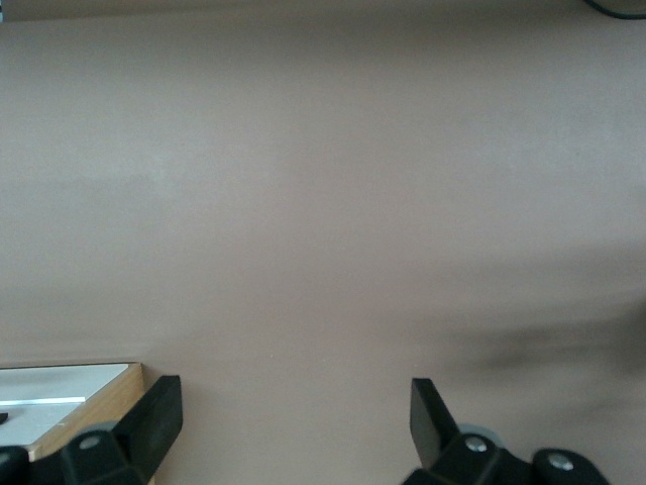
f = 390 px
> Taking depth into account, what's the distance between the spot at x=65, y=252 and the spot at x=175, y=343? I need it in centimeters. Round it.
About 20 cm
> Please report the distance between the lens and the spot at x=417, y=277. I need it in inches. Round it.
About 21 in
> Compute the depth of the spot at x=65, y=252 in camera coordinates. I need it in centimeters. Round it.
About 55 cm
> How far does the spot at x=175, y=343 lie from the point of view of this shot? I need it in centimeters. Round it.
About 56 cm
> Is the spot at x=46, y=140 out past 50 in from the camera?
No
